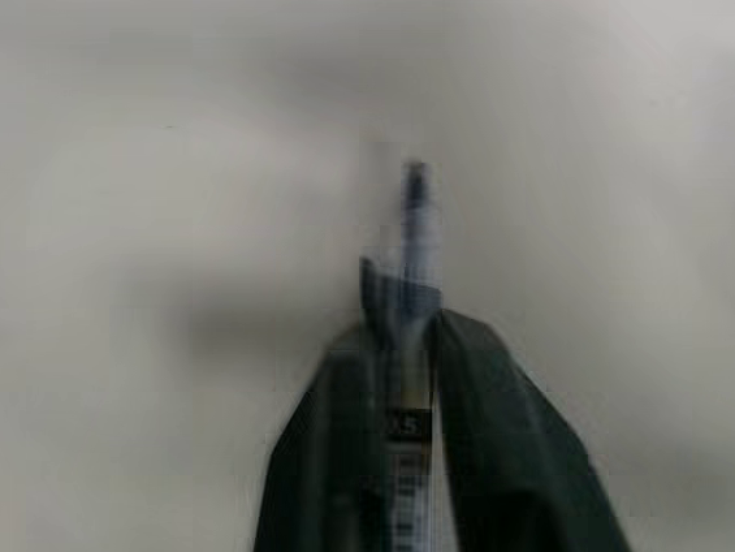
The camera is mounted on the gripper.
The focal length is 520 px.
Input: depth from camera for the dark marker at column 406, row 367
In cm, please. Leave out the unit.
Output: 9.1
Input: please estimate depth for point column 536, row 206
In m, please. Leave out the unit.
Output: 0.112
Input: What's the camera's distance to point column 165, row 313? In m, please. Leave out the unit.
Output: 0.105
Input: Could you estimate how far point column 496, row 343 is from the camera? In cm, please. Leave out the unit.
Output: 8.0
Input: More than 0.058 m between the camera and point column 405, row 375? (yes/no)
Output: Yes.
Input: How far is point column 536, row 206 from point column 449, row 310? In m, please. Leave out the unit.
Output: 0.035
